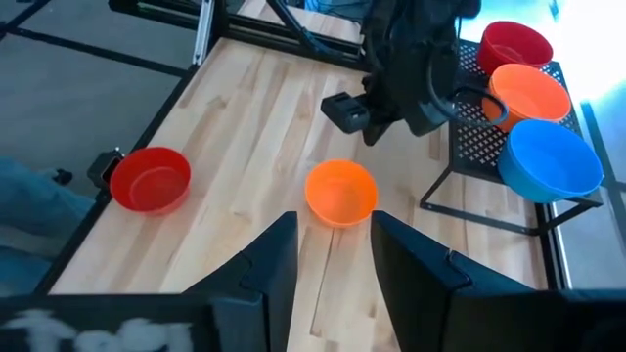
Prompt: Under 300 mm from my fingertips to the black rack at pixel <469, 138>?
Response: No.

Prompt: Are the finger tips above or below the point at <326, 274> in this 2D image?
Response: Above.

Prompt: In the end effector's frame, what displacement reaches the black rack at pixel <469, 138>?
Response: Right: 231 mm, down: 64 mm, forward: 377 mm.

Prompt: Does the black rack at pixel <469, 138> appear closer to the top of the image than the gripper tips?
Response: Yes.

